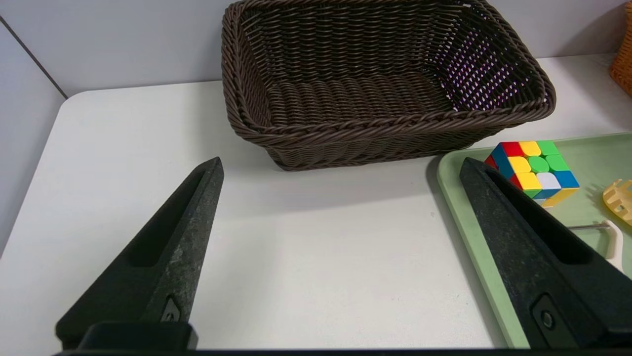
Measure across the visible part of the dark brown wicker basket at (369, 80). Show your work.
Real span ≈ 29.8 cm
Edge pixels: (223, 85), (551, 85)
Span in pixels = 551 - 223 = 328 px
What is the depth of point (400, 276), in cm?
29.1
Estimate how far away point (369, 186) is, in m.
0.34
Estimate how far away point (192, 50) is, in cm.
38.9
